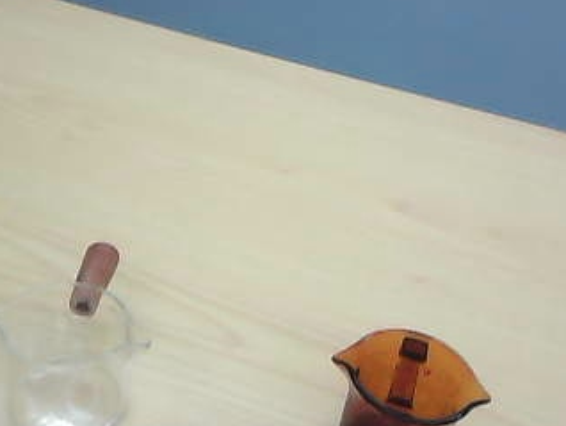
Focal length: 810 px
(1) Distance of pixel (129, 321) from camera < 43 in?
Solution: Yes.
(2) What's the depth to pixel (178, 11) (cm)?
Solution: 79.4 cm.
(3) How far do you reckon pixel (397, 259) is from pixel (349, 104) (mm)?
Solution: 221 mm.
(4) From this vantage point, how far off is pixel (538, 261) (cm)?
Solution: 56.6 cm.
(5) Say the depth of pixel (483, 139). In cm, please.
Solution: 70.5 cm.
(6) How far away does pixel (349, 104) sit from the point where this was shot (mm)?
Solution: 724 mm.
